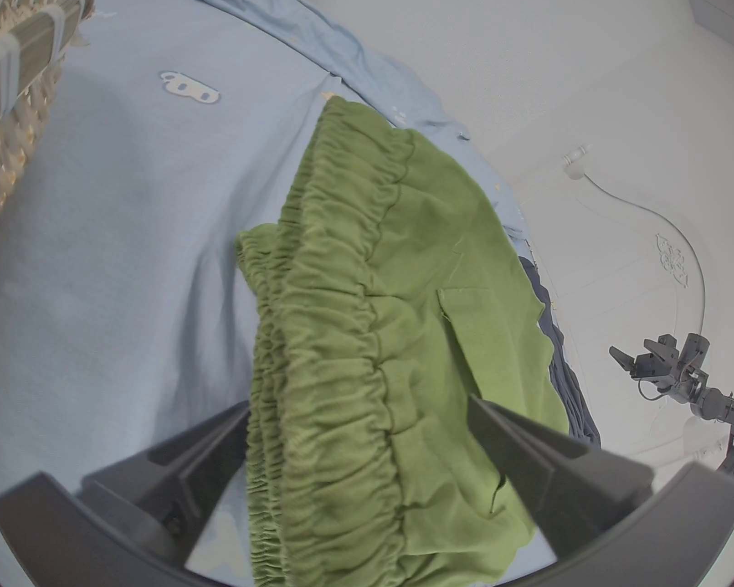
Of the spot at pixel x=443, y=128 and the spot at pixel x=218, y=376, which sits deeper in the scene?
Answer: spot at pixel x=443, y=128
Estimate the true distance between the spot at pixel x=544, y=129 and the spot at pixel x=218, y=376. Report lengths in cm. Roughly is fine. Just the number.
Answer: 186
What's the camera depth reading for the spot at pixel x=500, y=143? Report lengths in cm. Roughly is fine. Just the number.
Answer: 134
Please report the distance between the lens and the spot at pixel x=544, y=129. Report lengths in cm. Roughly is fine. Just the number.
Answer: 107
What depth does the camera see the spot at pixel x=407, y=86 at? Report lengths in cm. Roughly is fine. Just the number.
Answer: 37
Depth to the spot at pixel x=465, y=149, please. Report lengths in cm. Roughly is fine. Just the number.
Answer: 51
the camera and the spot at pixel x=286, y=132 less than 8 centimetres apart?
Answer: no
